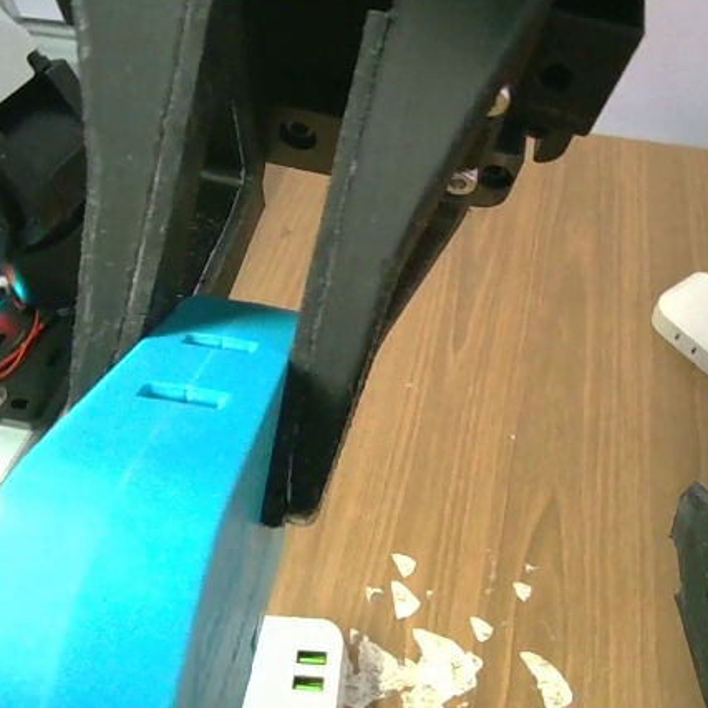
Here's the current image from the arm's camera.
If this were one lens of a stereo pair, which would show the smaller disparity between left and right images: the white cube charger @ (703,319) or the white power strip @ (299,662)?
a) the white cube charger
b) the white power strip
a) the white cube charger
From the camera's view, does putting your hand on the left side of the white cube charger and pushing move the white cube charger toward the white power strip?
a) no
b) yes
a) no
If this photo were mirrored left-to-right, would the white power strip then appear to the left of the white cube charger?
a) no
b) yes
a) no
Flicking between left and right images of a stereo camera here, which would appear to jump more: the white cube charger or the white power strip?
a) the white power strip
b) the white cube charger
a) the white power strip
